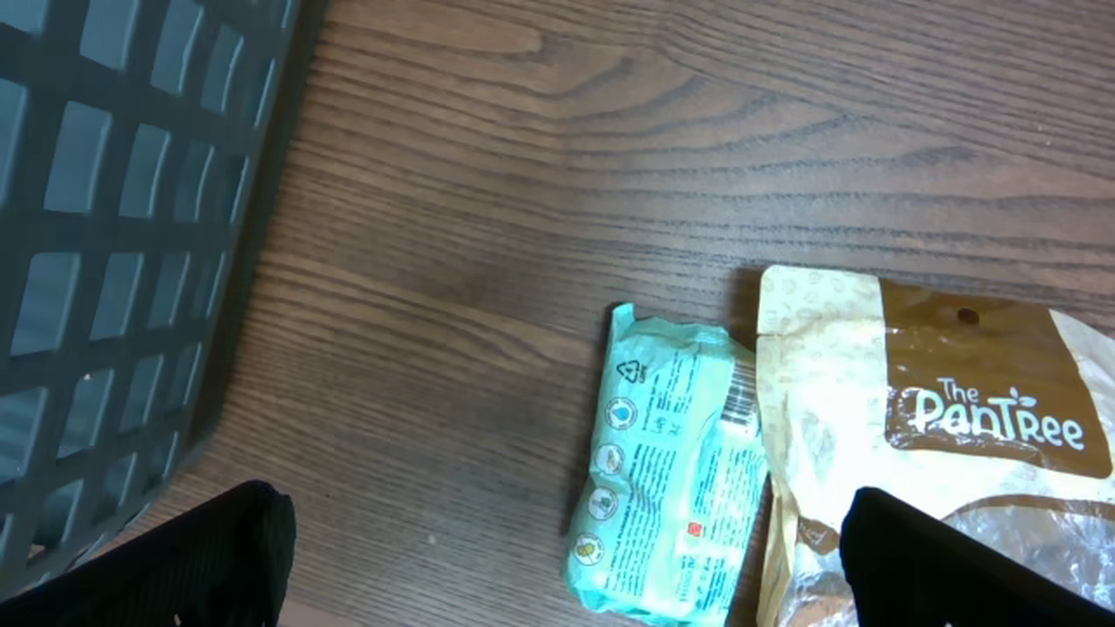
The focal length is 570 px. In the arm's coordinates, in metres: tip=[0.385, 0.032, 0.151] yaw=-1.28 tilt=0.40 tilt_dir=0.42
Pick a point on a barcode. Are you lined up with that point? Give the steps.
Barcode: pixel (737, 415)
Spot straight below the gripper: (577, 371)
Offset right in the image ≈ 0.065 m
Offset up in the image ≈ -0.013 m
Image right, in the arm's axes = (cos(yaw), sin(yaw)) = (cos(-1.28), sin(-1.28)) = (0.287, -0.958)
Image up, in the arm's axes = (-sin(yaw), cos(yaw)) = (0.958, 0.287)
Move = offset right · image right + offset up · image up = 0.065 · (0.287, -0.958) + (-0.013) · (0.958, 0.287) = (0.006, -0.066) m
Target = tip + move = (0.385, 0.032) + (0.006, -0.066) = (0.391, -0.034) m
Distance to move = √(0.006² + (-0.066)²) = 0.066 m
Lined up (within 0.02 m)? 0.066 ≥ 0.02, so no
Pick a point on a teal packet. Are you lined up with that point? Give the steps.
Teal packet: pixel (668, 507)
Spot straight below the gripper: (577, 371)
Offset right in the image ≈ 0.037 m
Offset up in the image ≈ -0.050 m
Image right, in the arm's axes = (cos(yaw), sin(yaw)) = (cos(-1.28), sin(-1.28)) = (0.287, -0.958)
Image up, in the arm's axes = (-sin(yaw), cos(yaw)) = (0.958, 0.287)
Move = offset right · image right + offset up · image up = 0.037 · (0.287, -0.958) + (-0.050) · (0.958, 0.287) = (-0.037, -0.050) m
Target = tip + move = (0.385, 0.032) + (-0.037, -0.050) = (0.348, -0.018) m
Distance to move = √((-0.037)² + (-0.050)²) = 0.062 m
Lined up (within 0.02 m)? 0.062 ≥ 0.02, so no
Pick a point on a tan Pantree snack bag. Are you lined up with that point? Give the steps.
Tan Pantree snack bag: pixel (938, 392)
Spot straight below the gripper: (577, 371)
Offset right in the image ≈ 0.125 m
Offset up in the image ≈ 0.002 m
Image right, in the arm's axes = (cos(yaw), sin(yaw)) = (cos(-1.28), sin(-1.28)) = (0.287, -0.958)
Image up, in the arm's axes = (-sin(yaw), cos(yaw)) = (0.958, 0.287)
Move = offset right · image right + offset up · image up = 0.125 · (0.287, -0.958) + 0.002 · (0.958, 0.287) = (0.038, -0.119) m
Target = tip + move = (0.385, 0.032) + (0.038, -0.119) = (0.423, -0.087) m
Distance to move = √(0.038² + (-0.119)²) = 0.125 m
Lined up (within 0.02 m)? 0.125 ≥ 0.02, so no
